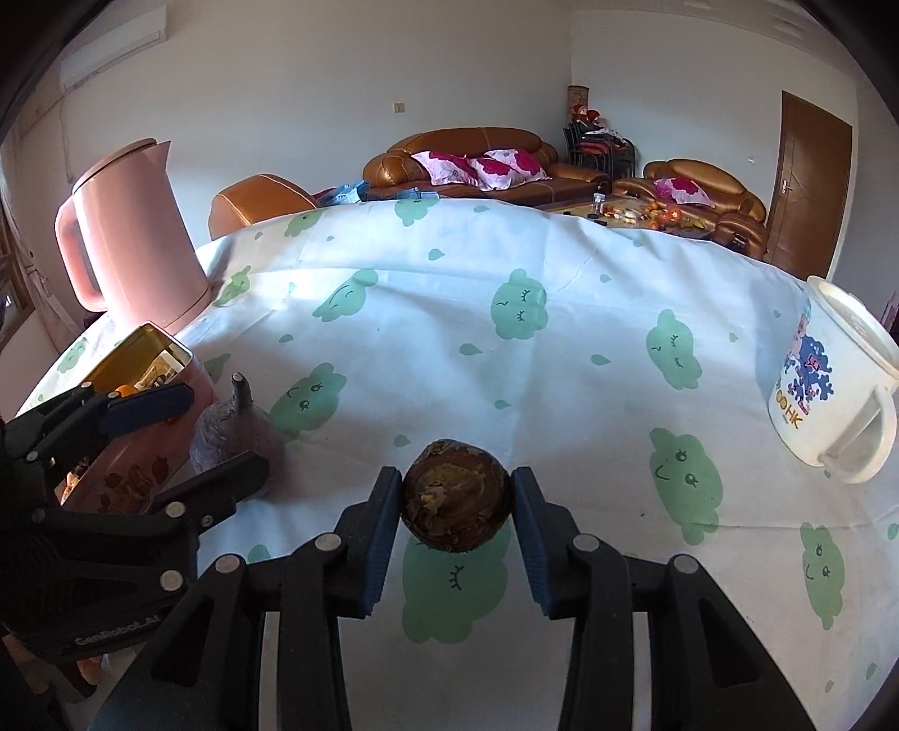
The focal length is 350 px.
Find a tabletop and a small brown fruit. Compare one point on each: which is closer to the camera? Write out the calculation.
Tabletop: at (562, 394), depth ≈ 18.9 cm
Small brown fruit: at (457, 504), depth ≈ 10.3 cm
Depths: 10.3 < 18.9
Answer: small brown fruit
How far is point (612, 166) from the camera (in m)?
2.795
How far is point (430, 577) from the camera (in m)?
0.122
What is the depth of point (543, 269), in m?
0.253
